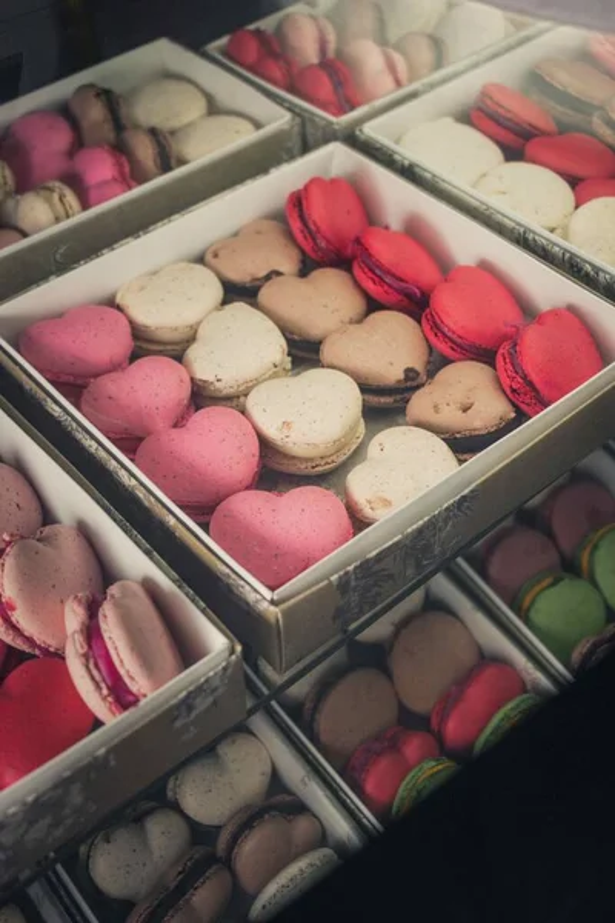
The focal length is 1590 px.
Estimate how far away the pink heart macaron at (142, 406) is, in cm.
61.5
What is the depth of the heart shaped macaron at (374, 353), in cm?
64.4
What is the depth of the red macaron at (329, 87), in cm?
74.8
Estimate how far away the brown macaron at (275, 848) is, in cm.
54.8
